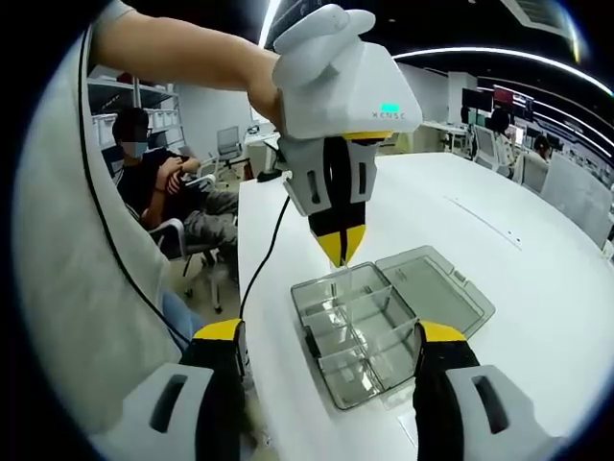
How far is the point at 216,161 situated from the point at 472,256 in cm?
361.8

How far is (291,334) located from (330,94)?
25.8cm

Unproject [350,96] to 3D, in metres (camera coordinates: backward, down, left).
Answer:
(-0.071, -0.059, -0.012)

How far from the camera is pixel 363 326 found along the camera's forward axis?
9.50 inches

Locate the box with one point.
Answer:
(317, 313)

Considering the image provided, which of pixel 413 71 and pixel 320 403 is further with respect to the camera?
pixel 413 71

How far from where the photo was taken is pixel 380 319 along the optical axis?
246mm

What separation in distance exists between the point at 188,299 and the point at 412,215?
1481 mm

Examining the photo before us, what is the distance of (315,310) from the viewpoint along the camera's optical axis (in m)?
0.27

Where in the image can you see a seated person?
[153,182]

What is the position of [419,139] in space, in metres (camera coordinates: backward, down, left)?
(-3.362, -1.865, -1.910)

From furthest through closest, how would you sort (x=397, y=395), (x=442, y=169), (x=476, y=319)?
(x=442, y=169) > (x=476, y=319) > (x=397, y=395)

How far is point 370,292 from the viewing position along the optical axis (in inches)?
11.19

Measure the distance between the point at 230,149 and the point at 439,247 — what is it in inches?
155.15

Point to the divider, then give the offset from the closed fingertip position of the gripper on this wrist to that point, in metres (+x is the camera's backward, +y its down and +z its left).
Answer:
[334, 283], offset (-0.139, 0.011, -0.004)

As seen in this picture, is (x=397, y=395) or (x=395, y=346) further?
(x=395, y=346)

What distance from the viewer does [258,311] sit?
0.27 m

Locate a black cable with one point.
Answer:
[273,241]

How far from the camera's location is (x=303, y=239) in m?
0.41

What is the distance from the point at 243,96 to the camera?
120.47 inches

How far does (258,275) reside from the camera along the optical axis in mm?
334
